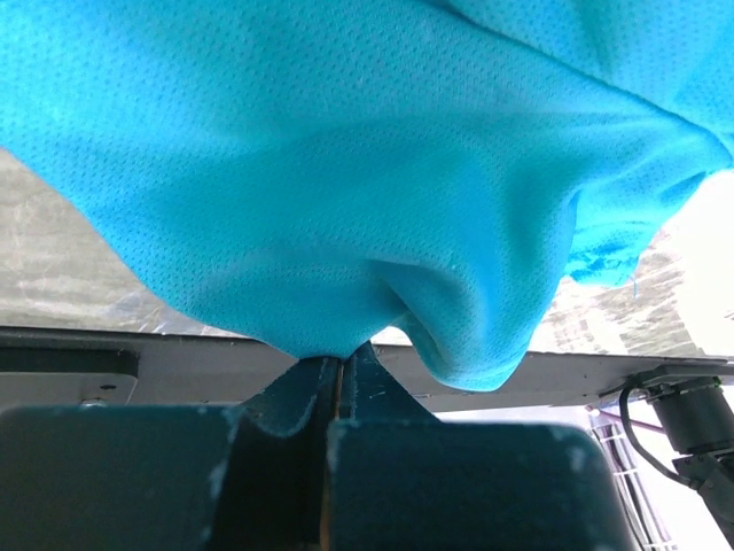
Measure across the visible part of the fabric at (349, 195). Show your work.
True size ~ 14.9 cm
Edges: (64, 195), (689, 195)
Size in pixels = 689 - 64 = 625 px
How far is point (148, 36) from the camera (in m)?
0.068
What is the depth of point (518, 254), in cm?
11.3
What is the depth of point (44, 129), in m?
0.078
